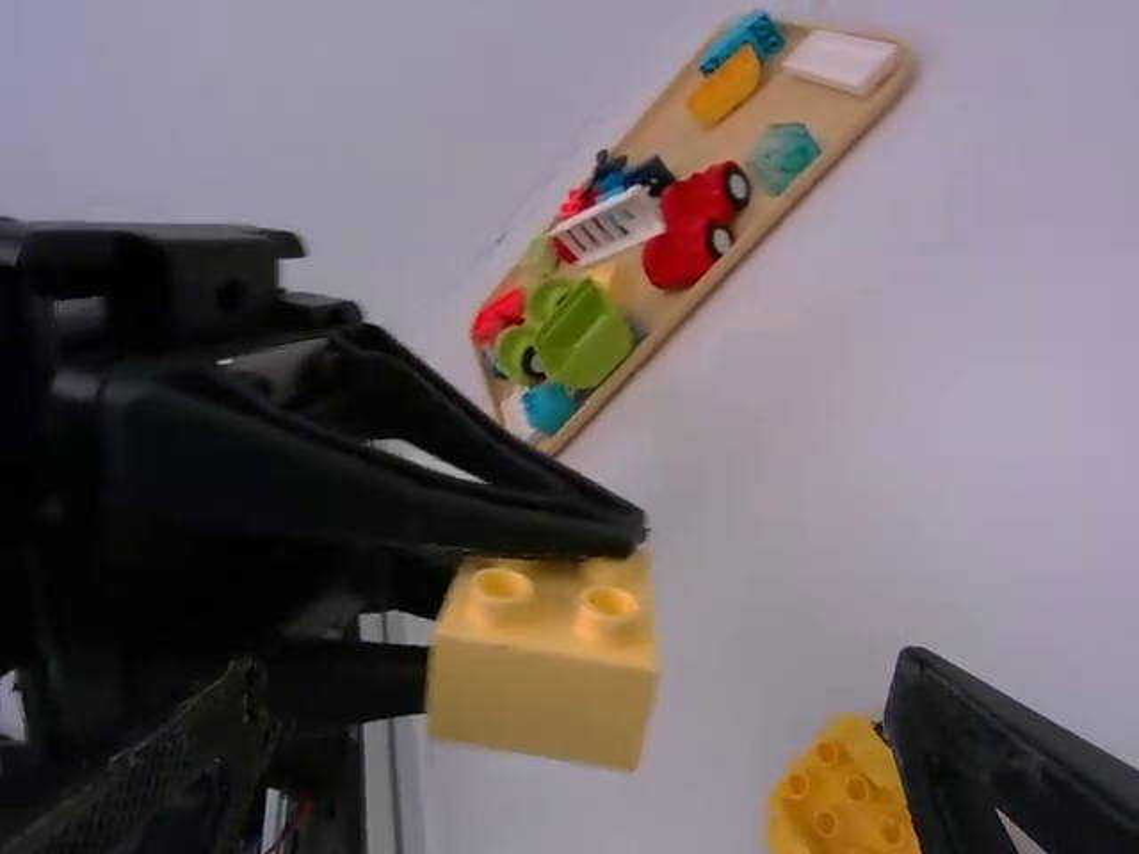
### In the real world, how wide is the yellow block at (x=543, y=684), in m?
0.032 metres

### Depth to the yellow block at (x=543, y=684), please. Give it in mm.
98 millimetres

